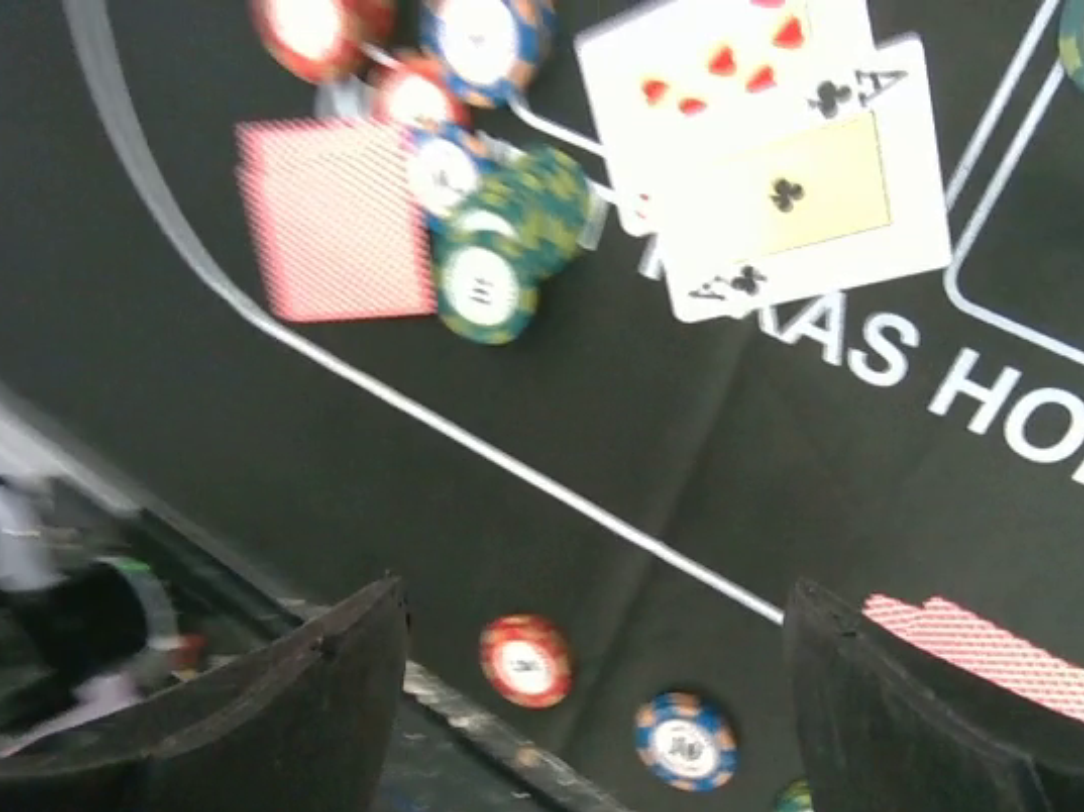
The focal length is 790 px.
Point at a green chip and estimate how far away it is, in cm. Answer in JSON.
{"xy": [485, 267], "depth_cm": 27.6}
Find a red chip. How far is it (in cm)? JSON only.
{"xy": [521, 647], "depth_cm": 34.5}
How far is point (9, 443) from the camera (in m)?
0.50
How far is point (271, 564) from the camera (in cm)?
42.1
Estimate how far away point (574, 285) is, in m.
0.29
